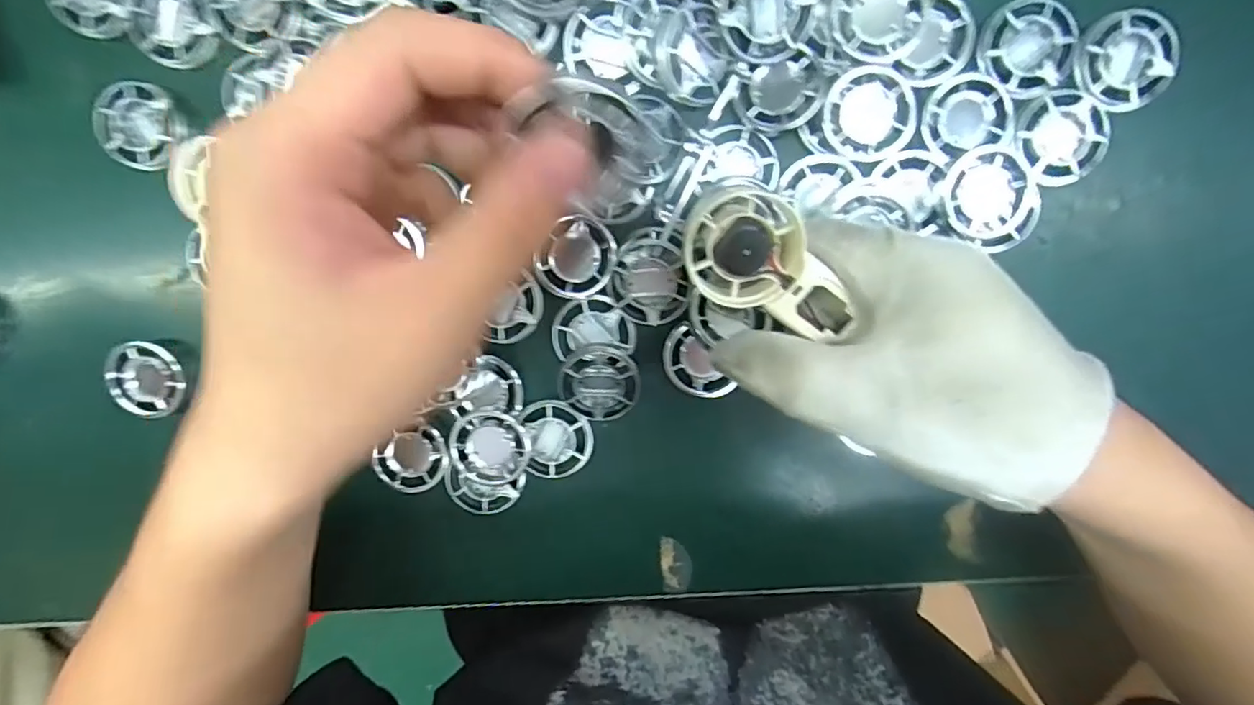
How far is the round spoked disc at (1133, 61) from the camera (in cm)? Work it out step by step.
Endpoints: (1074, 60), (1180, 60)
Real size ≈ 4.5 cm
Apparent size = 1180 − 1074 = 106 px
Focal length ≈ 570 px
Depth = focal length × real size ÷ apparent size = 570 × 4.5 ÷ 106 = 24.2 cm
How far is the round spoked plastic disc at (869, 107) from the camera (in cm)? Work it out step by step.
Endpoints: (869, 65), (869, 162)
Real size ≈ 4.2 cm
Apparent size = 162 − 65 = 97 px
Depth = focal length × real size ÷ apparent size = 570 × 4.2 ÷ 97 = 24.7 cm
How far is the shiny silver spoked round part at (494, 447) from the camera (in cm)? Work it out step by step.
Endpoints: (448, 447), (531, 447)
Real size ≈ 4.0 cm
Apparent size = 531 − 448 = 83 px
Depth = focal length × real size ÷ apparent size = 570 × 4.0 ÷ 83 = 27.5 cm
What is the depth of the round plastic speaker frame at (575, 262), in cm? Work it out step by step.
Endpoints: (600, 223), (556, 296)
Real size ≈ 4.0 cm
Apparent size = √((600 − 556)² + (296 − 223)²) = 85 px
Depth = focal length × real size ÷ apparent size = 570 × 4.0 ÷ 85 = 26.8 cm
